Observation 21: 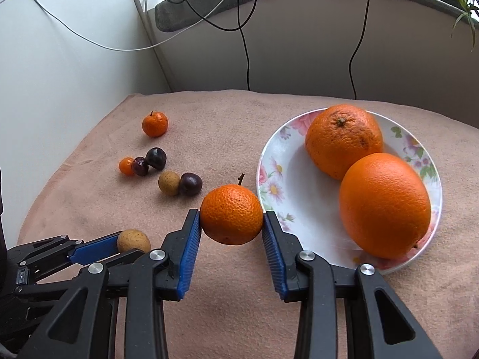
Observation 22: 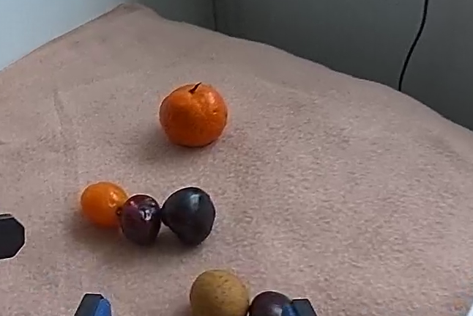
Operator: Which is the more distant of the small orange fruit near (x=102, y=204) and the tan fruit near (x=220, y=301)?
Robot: The small orange fruit is the farther one.
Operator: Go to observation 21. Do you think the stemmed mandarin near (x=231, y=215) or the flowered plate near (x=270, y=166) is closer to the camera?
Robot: Should be the stemmed mandarin.
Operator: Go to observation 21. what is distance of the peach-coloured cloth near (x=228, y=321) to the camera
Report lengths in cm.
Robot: Around 12.1 cm.
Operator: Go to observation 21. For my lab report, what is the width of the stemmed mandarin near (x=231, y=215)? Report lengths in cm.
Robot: About 3.4 cm.
